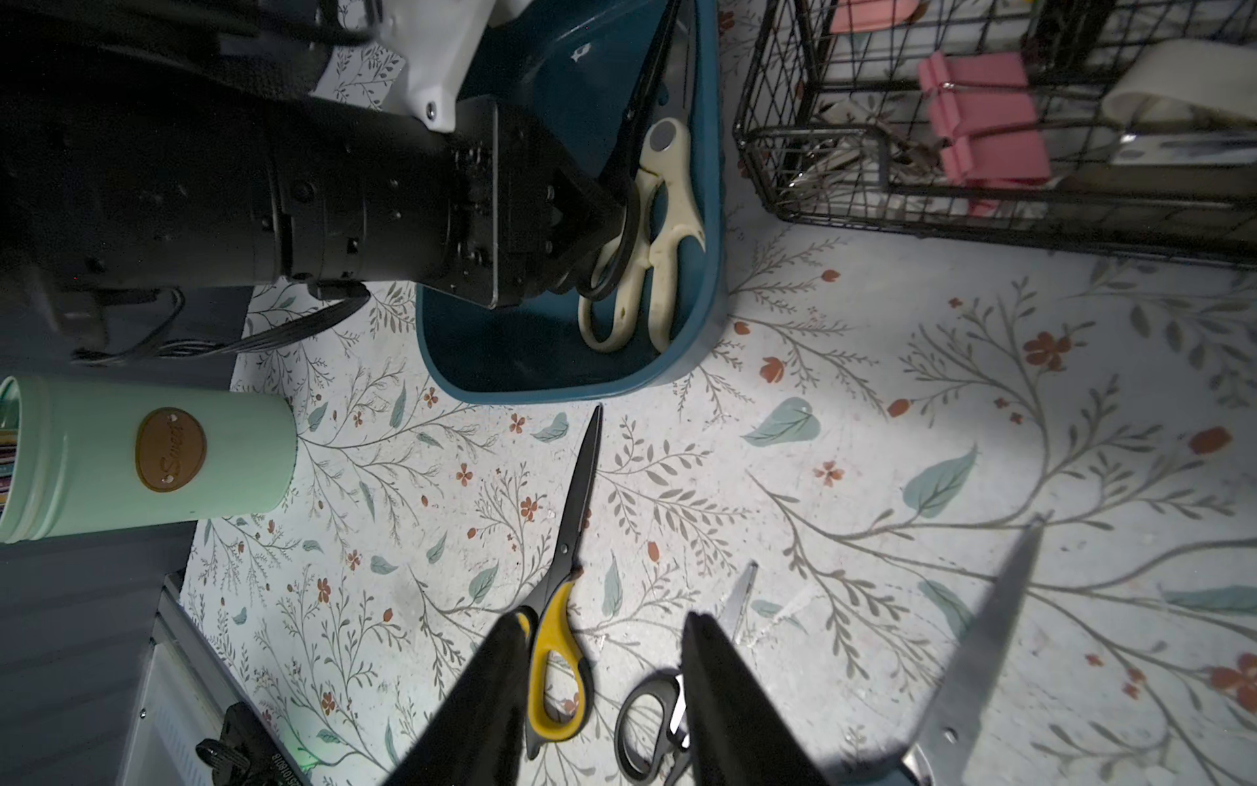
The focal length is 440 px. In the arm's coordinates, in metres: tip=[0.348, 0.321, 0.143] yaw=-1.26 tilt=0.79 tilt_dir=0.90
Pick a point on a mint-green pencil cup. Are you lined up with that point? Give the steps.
Mint-green pencil cup: pixel (128, 454)
Where the gripper would land if it went straight down: (745, 546)
Error right in the image ≈ -0.392 m
Error up in the image ≈ 0.039 m
Image right, in the arm's axes = (cos(yaw), sin(yaw)) = (cos(-1.26), sin(-1.26)) = (0.306, -0.952)
Image up, in the arm's axes = (-sin(yaw), cos(yaw)) = (0.952, 0.306)
Move = error right * image right + error up * image up = -0.392 * (0.306, -0.952) + 0.039 * (0.952, 0.306) = (-0.083, 0.385) m
Goal = tip + move = (0.348, 0.321) + (-0.083, 0.385) = (0.265, 0.706) m
Distance to move = sqrt((-0.083)^2 + 0.385^2) = 0.394 m
Lined up (within 0.02 m)? 0.394 >= 0.02, so no
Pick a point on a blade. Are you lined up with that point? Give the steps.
Blade: pixel (949, 729)
Where the gripper would land if it went straight down: (745, 546)
Error right in the image ≈ 0.072 m
Error up in the image ≈ -0.054 m
Image right, in the arm's axes = (cos(yaw), sin(yaw)) = (cos(-1.26), sin(-1.26)) = (0.306, -0.952)
Image up, in the arm's axes = (-sin(yaw), cos(yaw)) = (0.952, 0.306)
Move = error right * image right + error up * image up = 0.072 * (0.306, -0.952) + (-0.054) * (0.952, 0.306) = (-0.029, -0.085) m
Goal = tip + move = (0.348, 0.321) + (-0.029, -0.085) = (0.319, 0.236) m
Distance to move = sqrt((-0.029)^2 + (-0.085)^2) = 0.090 m
Lined up (within 0.02 m)? 0.090 >= 0.02, so no
